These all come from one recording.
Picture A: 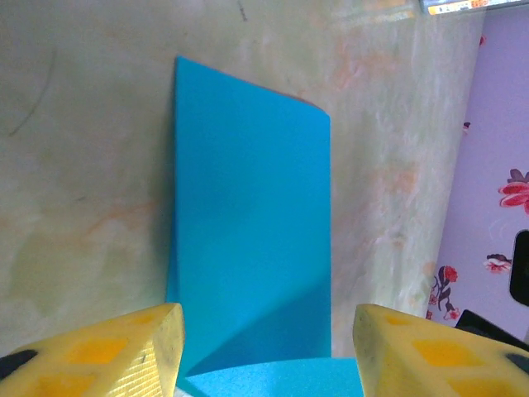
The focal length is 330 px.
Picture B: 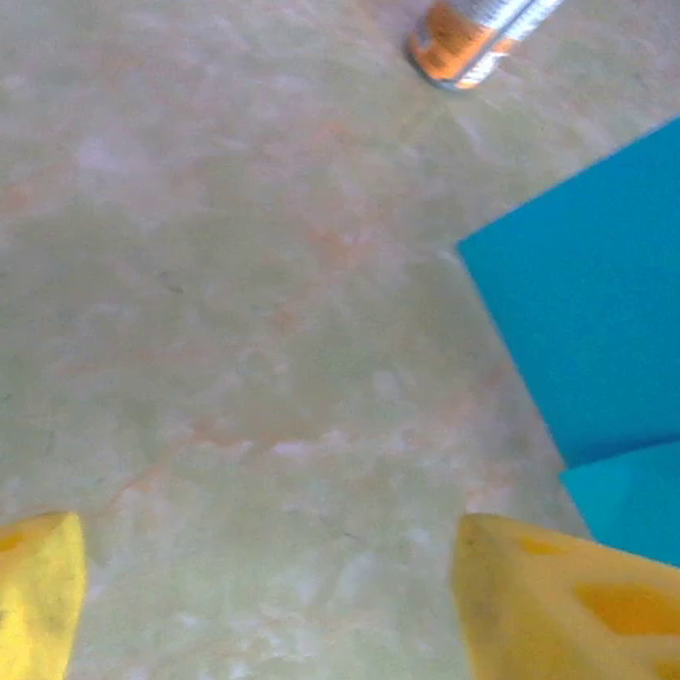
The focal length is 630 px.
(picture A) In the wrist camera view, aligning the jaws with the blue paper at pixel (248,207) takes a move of 8 mm to the left and 7 mm up.
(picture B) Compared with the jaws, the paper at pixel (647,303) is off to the right.
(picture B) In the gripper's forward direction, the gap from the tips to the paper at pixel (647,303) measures 145 mm.
